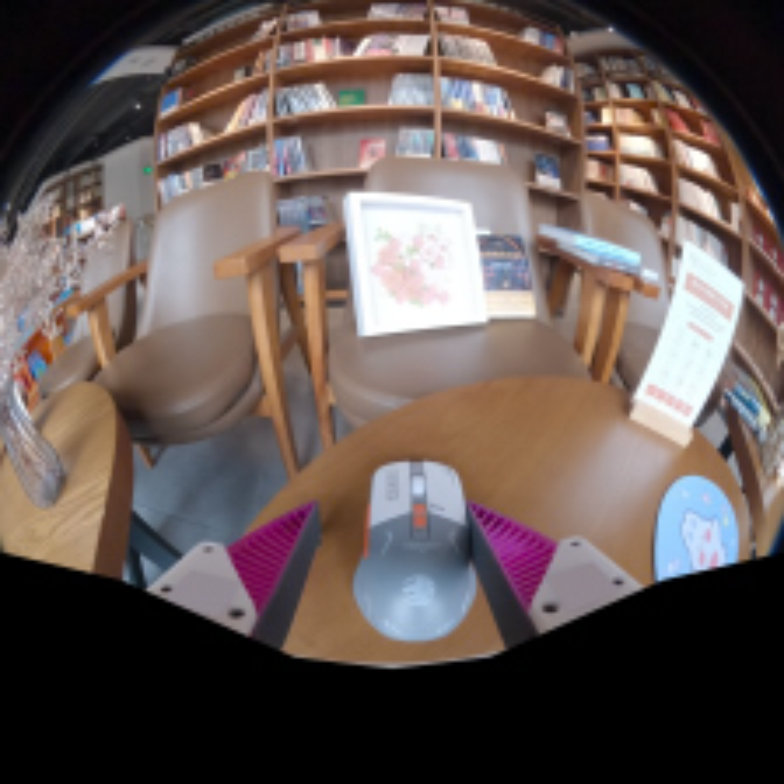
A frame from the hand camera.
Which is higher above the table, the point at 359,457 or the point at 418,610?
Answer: The point at 418,610.
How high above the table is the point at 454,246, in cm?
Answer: 5.7 cm.
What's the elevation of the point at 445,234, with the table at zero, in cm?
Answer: 8.3 cm.
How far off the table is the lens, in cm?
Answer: 19.4 cm.
